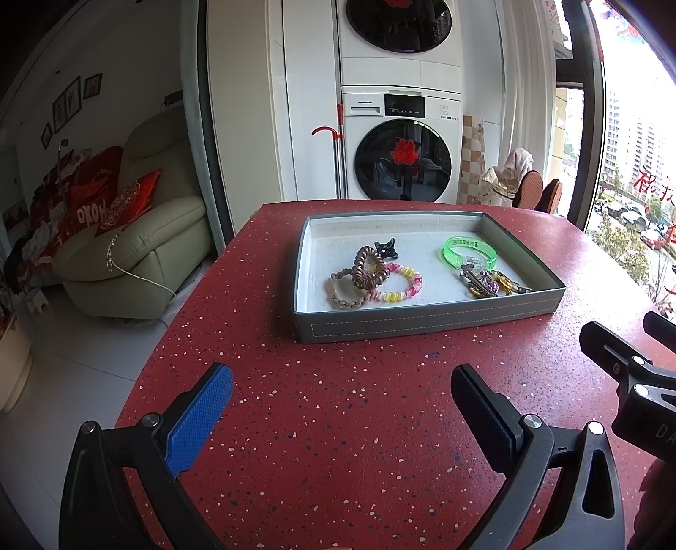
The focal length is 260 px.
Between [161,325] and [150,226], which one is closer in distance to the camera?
[150,226]

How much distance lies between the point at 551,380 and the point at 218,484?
279 mm

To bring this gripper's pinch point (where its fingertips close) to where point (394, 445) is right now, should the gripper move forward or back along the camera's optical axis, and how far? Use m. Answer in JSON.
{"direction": "forward", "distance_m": 0.019}

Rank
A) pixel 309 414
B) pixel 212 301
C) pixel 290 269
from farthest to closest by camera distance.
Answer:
1. pixel 290 269
2. pixel 212 301
3. pixel 309 414

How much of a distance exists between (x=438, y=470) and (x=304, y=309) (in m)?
0.183

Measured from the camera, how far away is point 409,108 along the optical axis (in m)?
0.995

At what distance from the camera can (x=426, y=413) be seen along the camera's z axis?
0.544 ft

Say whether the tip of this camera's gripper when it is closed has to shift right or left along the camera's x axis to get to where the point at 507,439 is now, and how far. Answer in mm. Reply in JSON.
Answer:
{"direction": "right", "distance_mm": 52}

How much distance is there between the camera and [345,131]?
108.9cm

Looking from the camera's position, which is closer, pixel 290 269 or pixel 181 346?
pixel 181 346

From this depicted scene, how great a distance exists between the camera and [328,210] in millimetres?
486

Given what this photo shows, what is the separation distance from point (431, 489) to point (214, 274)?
1.134ft

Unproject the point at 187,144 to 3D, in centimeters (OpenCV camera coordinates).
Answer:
(-81.5, -76.5, 105.1)

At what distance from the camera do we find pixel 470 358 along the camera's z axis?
20.1cm

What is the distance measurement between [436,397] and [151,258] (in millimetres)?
969

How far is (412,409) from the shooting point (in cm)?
17.1

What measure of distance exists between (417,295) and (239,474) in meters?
0.231

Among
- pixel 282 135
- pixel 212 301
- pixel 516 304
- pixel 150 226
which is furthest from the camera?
pixel 282 135

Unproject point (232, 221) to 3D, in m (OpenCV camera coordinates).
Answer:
(-0.499, -0.309, 1.096)

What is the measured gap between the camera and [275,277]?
1.049 ft

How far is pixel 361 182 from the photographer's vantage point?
1.248 metres

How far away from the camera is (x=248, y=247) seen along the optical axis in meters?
0.388

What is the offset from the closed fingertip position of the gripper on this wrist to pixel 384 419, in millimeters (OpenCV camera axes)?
(31, 57, 36)

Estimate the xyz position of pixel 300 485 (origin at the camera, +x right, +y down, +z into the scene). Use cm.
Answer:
(-2.6, 12.4, 13.0)

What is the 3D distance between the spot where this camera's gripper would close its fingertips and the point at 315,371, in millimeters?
83

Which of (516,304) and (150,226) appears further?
(150,226)

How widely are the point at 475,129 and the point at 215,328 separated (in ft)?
4.876
